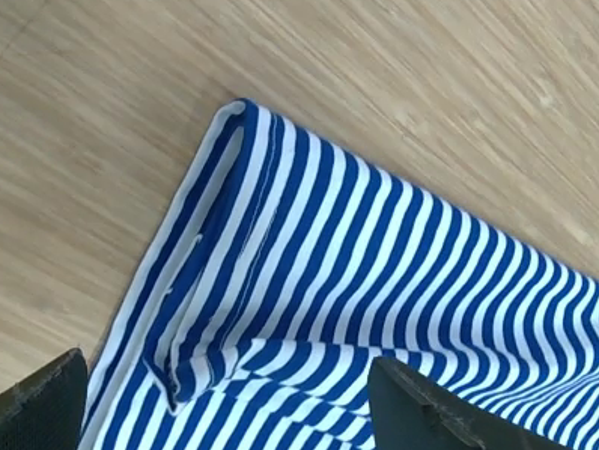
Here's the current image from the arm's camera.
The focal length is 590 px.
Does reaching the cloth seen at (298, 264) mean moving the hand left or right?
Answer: right
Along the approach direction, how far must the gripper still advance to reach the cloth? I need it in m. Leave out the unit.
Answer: 0.055
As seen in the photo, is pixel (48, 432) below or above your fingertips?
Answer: below
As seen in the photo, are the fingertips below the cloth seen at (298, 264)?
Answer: yes
